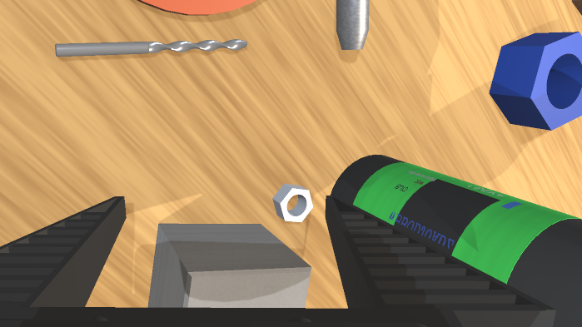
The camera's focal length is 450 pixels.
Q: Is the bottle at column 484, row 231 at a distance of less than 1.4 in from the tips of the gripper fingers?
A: No.
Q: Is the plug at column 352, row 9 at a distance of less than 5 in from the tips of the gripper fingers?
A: Yes.
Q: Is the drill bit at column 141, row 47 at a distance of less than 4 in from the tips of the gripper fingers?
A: Yes.
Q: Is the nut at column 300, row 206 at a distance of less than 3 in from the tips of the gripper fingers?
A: Yes.
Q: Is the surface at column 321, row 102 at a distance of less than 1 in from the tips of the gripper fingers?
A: No.
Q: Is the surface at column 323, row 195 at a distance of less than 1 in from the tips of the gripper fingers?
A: No.
